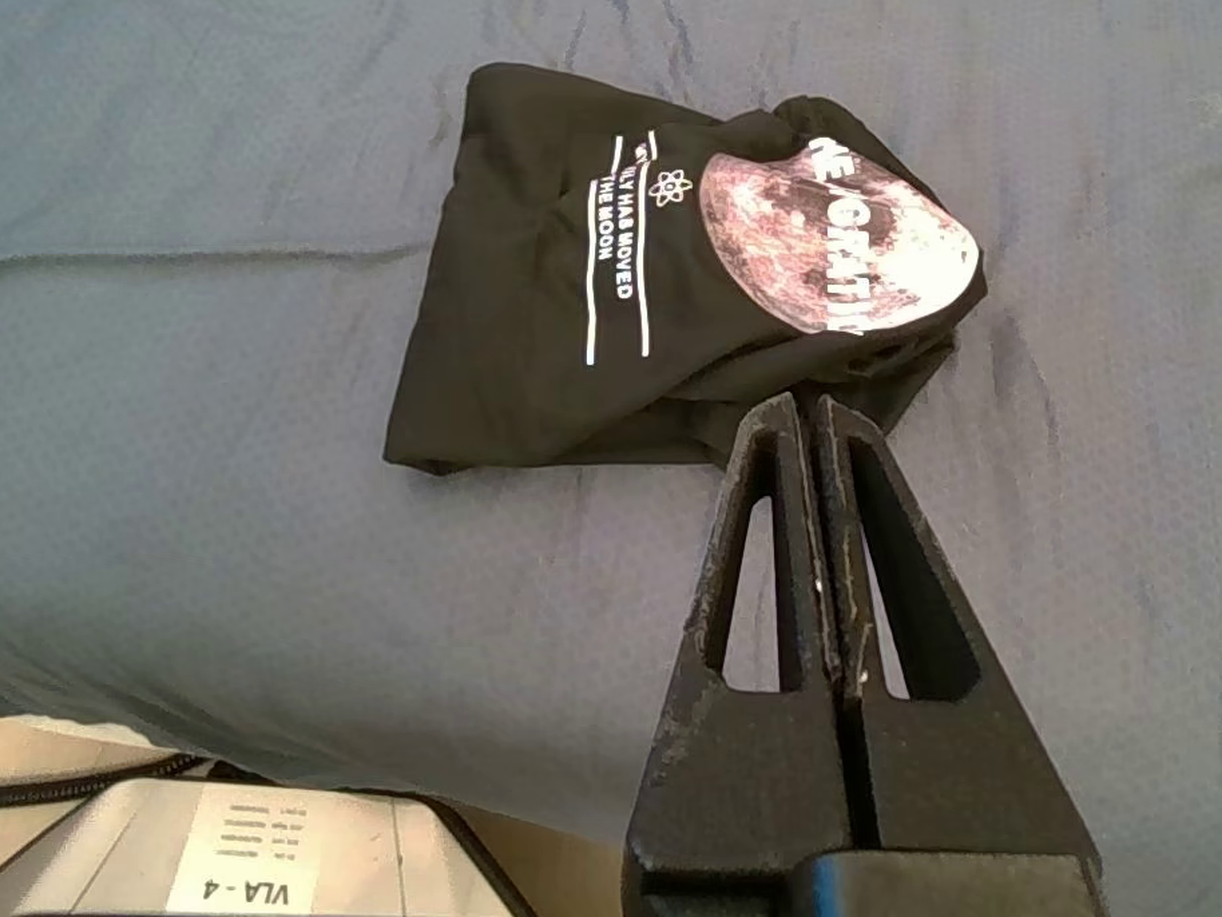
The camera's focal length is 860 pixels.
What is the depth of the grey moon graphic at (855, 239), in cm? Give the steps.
Actual span: about 12.4 cm
Edge pixels: (710, 239), (972, 239)
Span in the image = 972 - 710 = 262 px
Distance from the camera = focal length * actual span / span in the image = 860 * 12.4 / 262 = 40.7 cm
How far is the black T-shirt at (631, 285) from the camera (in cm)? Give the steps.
Actual span: about 25.3 cm
Edge pixels: (431, 263), (955, 321)
Span in the image = sqrt((955 - 431)^2 + (321 - 263)^2) = 527 px
Distance from the camera = focal length * actual span / span in the image = 860 * 25.3 / 527 = 41.3 cm
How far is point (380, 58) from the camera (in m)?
0.528
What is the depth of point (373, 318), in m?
0.441
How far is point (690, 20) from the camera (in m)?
0.557
